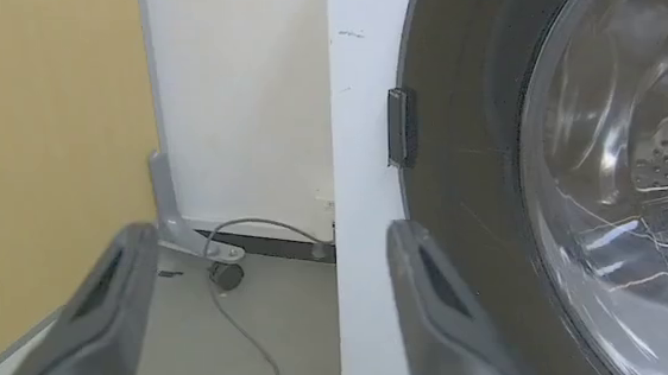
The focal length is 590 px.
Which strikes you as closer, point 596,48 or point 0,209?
point 596,48

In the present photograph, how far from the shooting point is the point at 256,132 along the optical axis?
1.128m

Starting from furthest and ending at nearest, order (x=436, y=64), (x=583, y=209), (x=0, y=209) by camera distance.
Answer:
(x=0, y=209) → (x=583, y=209) → (x=436, y=64)

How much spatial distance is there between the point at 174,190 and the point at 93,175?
0.243 m

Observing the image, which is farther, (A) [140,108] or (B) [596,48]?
(A) [140,108]

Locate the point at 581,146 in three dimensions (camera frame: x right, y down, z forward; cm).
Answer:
(19.3, -3.2, 47.2)

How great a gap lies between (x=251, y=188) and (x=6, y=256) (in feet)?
1.589

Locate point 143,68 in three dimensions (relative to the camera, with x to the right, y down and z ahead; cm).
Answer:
(-36.4, -22.8, 109.0)

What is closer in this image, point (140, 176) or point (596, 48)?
point (596, 48)

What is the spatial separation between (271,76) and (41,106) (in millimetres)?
401

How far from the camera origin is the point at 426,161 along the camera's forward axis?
1.473 feet

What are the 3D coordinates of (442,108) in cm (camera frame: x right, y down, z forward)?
(7.9, -5.7, 43.5)

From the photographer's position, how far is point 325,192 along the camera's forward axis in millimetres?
1123

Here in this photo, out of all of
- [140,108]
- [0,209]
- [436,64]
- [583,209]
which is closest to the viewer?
[436,64]

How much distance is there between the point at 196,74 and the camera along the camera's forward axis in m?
1.112

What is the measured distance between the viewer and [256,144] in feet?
3.730

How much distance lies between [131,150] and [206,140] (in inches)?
5.95

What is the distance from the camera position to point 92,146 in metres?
0.988

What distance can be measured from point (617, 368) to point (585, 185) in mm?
159

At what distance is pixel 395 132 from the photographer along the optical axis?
1.454 feet

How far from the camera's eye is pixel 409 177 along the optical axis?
0.455m

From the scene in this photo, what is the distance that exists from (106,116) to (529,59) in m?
0.791

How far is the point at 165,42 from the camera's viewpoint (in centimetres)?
110.3
